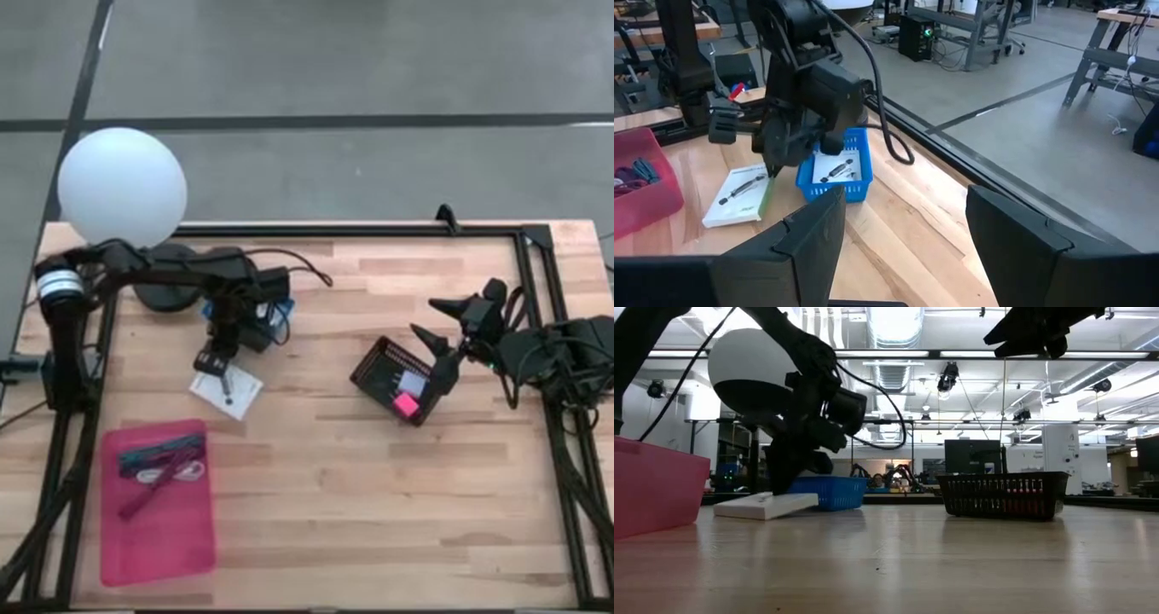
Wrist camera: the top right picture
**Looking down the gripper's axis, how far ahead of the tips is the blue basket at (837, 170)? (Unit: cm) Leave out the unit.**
35.0

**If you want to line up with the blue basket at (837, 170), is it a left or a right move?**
left

